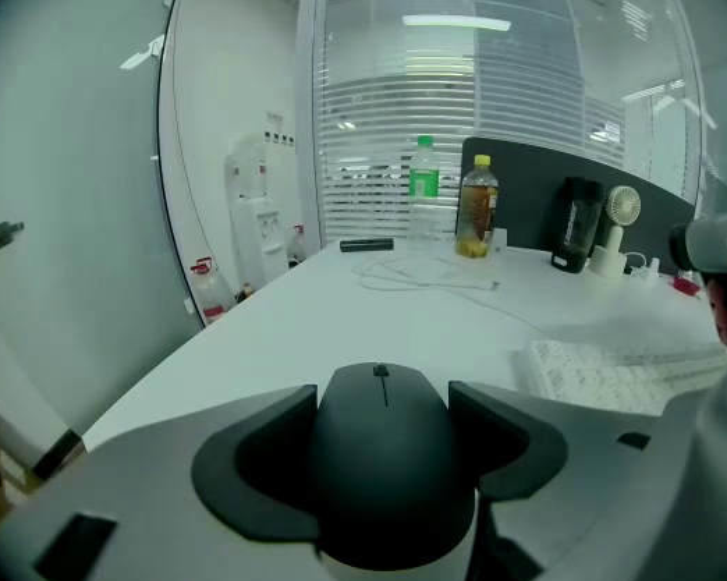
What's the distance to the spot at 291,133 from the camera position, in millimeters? The camera is 1944 mm from the spot at 291,133.
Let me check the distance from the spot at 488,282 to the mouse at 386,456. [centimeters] About 31.3 cm apart.
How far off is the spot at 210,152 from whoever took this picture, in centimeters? Approximately 117.8 cm.
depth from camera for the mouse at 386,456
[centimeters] 6.3 cm.
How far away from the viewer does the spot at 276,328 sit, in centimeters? Approximately 22.7 cm.
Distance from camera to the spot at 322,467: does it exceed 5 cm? yes
